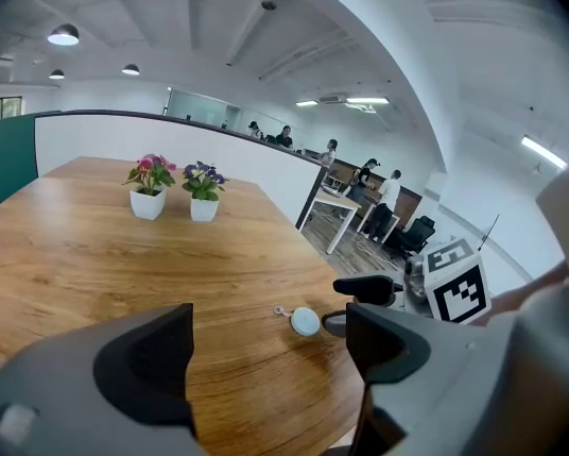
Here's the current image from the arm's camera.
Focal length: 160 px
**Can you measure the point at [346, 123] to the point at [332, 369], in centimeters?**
About 587.7 cm, straight-line.

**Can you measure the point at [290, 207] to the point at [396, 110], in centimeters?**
About 410.2 cm, straight-line.

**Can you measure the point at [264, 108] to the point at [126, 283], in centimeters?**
About 631.4 cm, straight-line.

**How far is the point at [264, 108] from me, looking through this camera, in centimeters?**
That's 482.0 cm.

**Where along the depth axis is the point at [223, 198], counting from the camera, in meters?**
Close to 0.571 m.

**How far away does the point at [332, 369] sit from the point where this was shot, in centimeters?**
19.3 cm.

